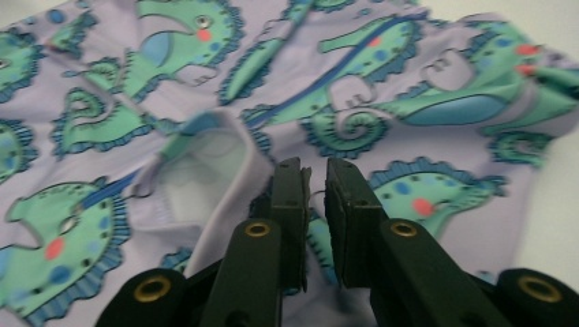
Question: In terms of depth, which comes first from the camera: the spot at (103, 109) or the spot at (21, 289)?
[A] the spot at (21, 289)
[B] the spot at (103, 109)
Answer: A

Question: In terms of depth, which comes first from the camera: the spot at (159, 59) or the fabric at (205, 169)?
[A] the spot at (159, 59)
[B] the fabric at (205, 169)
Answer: B

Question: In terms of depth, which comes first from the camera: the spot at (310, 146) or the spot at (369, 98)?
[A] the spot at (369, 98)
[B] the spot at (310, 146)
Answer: B

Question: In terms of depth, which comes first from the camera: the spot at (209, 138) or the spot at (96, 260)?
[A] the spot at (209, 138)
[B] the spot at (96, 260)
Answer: B

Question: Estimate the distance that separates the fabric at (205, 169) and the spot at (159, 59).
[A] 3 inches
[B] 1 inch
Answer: A

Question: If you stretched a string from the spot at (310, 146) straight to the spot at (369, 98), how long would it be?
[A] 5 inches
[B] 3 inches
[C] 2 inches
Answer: C

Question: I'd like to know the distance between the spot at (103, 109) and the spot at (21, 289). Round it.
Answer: 3 inches

